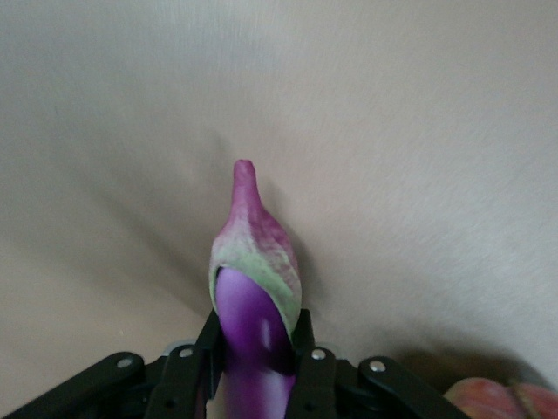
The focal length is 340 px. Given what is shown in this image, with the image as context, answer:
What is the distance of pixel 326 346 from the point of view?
162 mm

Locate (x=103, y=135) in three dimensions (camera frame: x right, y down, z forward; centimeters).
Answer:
(-8.4, -3.6, 15.8)

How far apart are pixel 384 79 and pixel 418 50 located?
0.02 m

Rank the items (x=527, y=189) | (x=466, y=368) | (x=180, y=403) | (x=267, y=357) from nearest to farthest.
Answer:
(x=180, y=403) → (x=267, y=357) → (x=527, y=189) → (x=466, y=368)

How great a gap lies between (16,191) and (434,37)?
0.681ft

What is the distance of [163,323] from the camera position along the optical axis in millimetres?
176

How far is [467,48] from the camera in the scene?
138mm

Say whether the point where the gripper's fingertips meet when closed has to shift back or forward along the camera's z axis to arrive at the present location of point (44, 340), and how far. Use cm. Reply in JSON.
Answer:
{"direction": "forward", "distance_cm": 2.0}

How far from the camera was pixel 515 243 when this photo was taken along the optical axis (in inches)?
6.02

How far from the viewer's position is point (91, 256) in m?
0.17

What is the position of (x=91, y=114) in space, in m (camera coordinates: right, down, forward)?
(-0.089, -0.046, 0.157)

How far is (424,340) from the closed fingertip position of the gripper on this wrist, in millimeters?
81

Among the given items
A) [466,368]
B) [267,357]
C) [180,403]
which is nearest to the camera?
[180,403]

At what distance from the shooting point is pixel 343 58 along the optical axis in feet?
0.47

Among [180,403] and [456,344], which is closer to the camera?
[180,403]

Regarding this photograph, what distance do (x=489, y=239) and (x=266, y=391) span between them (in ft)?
0.39

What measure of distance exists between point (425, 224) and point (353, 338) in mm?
66

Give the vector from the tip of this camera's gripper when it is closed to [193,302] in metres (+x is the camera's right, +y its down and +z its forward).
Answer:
(-0.035, -0.017, 0.008)

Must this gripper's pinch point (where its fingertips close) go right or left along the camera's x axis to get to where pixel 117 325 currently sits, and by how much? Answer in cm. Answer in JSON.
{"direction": "left", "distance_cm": 7.7}

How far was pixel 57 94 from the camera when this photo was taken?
0.16 meters

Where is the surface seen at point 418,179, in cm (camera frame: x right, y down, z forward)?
(6.1, -1.5, 15.1)

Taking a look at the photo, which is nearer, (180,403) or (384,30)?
(180,403)

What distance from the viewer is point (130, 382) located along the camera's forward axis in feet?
0.34

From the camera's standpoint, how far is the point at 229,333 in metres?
0.13

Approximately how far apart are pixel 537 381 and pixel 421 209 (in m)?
0.11

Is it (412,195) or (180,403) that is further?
(412,195)

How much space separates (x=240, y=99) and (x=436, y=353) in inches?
6.09
